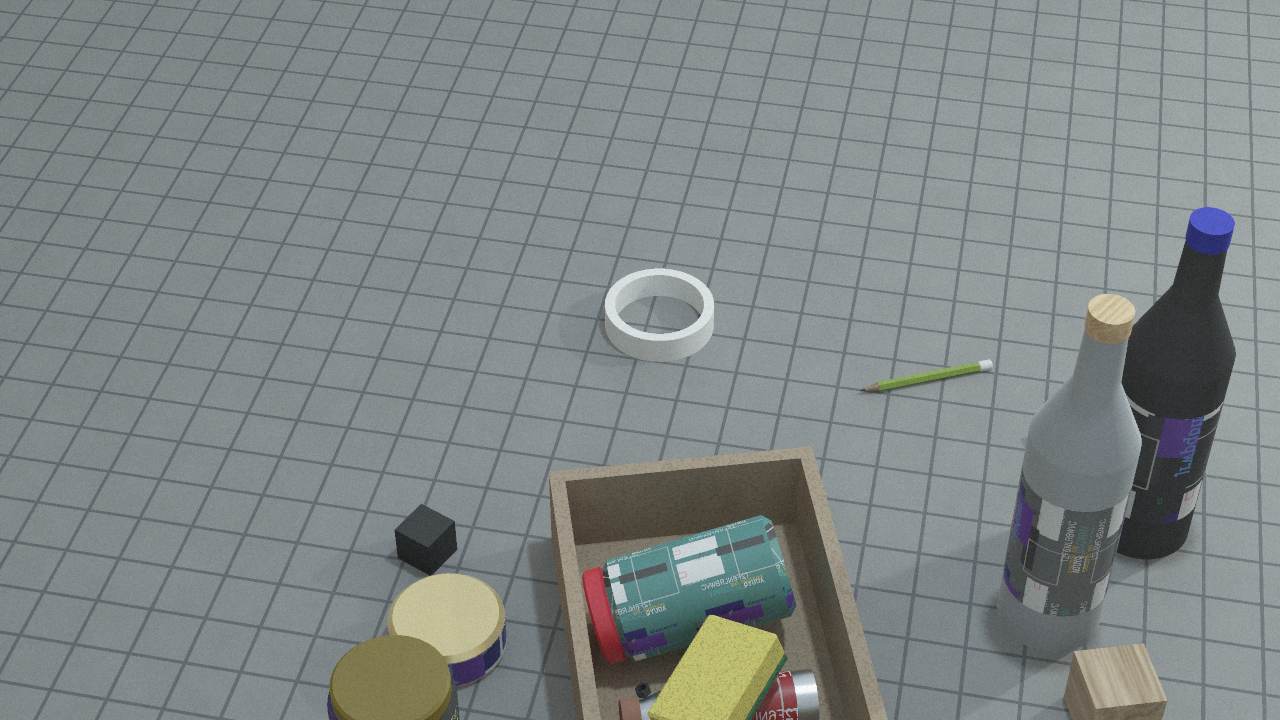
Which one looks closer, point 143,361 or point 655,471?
point 655,471

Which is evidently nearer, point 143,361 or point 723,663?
point 723,663

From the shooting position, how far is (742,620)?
4.748ft

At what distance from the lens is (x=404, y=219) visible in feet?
6.125

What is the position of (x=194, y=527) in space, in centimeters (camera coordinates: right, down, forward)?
(-34.5, 13.0, 158.9)

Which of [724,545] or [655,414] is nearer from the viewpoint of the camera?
[724,545]

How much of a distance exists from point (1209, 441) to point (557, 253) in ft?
2.011

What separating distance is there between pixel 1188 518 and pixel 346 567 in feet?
2.098

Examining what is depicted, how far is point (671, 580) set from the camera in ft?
4.722

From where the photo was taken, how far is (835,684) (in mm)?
1474

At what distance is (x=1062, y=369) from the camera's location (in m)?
1.721

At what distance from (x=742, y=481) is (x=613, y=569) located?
0.146 m

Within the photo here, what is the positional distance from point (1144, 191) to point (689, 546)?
683mm

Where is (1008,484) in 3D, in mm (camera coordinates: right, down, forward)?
(292, 99, 1623)

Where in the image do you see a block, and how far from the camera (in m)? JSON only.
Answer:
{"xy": [426, 539], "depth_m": 1.537}

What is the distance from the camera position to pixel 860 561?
1.564m

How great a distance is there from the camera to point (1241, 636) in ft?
4.955

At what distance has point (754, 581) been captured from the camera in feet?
4.707

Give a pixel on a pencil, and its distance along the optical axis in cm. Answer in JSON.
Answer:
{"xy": [930, 376], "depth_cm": 170.4}
